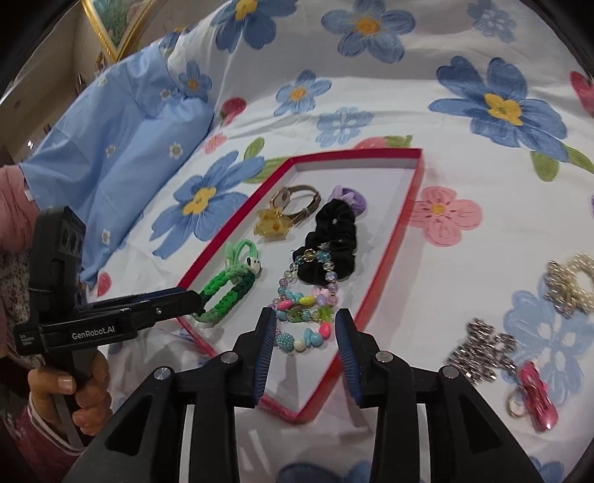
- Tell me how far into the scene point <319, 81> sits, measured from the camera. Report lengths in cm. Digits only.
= 39
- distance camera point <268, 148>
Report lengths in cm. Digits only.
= 42
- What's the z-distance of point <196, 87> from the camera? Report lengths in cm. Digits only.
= 54
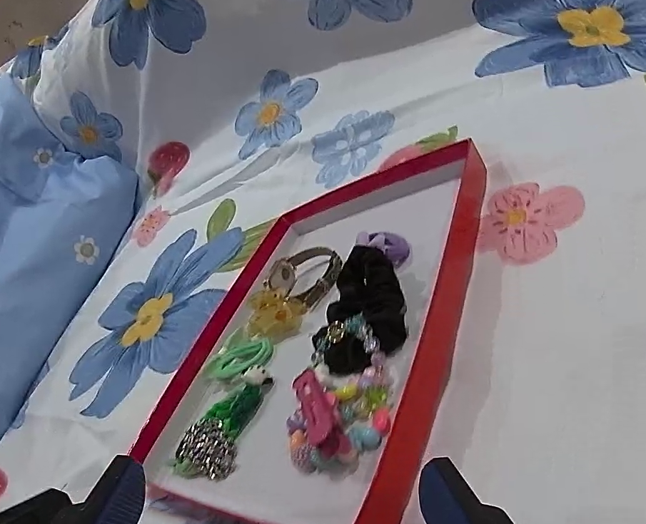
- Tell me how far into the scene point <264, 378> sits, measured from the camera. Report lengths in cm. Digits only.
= 28
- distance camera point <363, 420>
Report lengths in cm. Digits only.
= 21
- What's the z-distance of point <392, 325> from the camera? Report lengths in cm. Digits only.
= 23
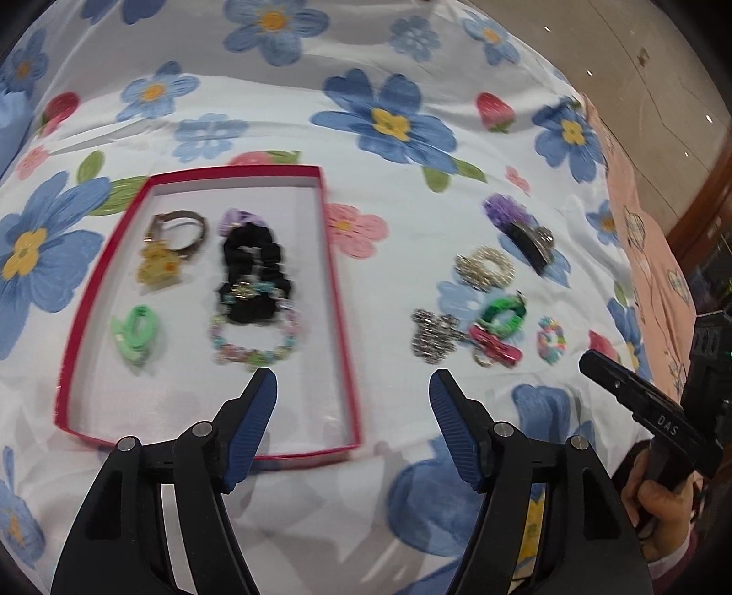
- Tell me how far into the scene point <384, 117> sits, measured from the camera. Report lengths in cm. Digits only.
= 43
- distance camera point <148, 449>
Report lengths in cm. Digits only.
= 6
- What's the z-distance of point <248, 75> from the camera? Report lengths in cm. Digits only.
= 34
